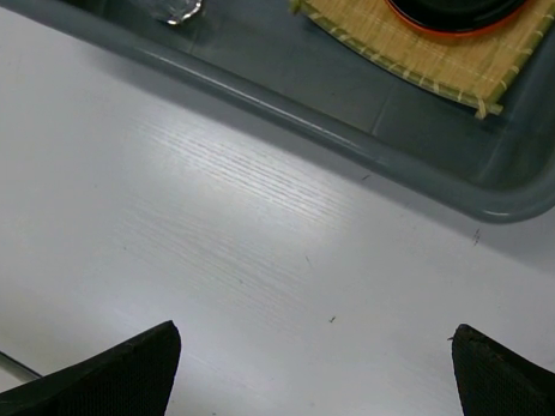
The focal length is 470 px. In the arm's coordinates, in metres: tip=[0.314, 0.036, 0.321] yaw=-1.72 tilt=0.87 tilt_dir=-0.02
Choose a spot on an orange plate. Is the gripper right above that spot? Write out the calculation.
Orange plate: at (446, 35)
Going straight down, the gripper lands at: (375, 288)
Gap right in the picture ≈ 0.063 m
Gap up in the picture ≈ 0.224 m
Picture right, in the arm's axes = (cos(yaw), sin(yaw)) = (cos(-1.72), sin(-1.72)) = (-0.149, -0.989)
Picture up, in the arm's axes = (-sin(yaw), cos(yaw)) = (0.989, -0.149)
Move = gap right * picture right + gap up * picture up = 0.063 * (-0.149, -0.989) + 0.224 * (0.989, -0.149) = (0.212, -0.096) m
New position = tip + move = (0.314, 0.036) + (0.212, -0.096) = (0.526, -0.060) m
Distance to move = sqrt(0.212^2 + (-0.096)^2) = 0.233 m
Lined up (within 0.02 m)? 0.233 >= 0.02, so no
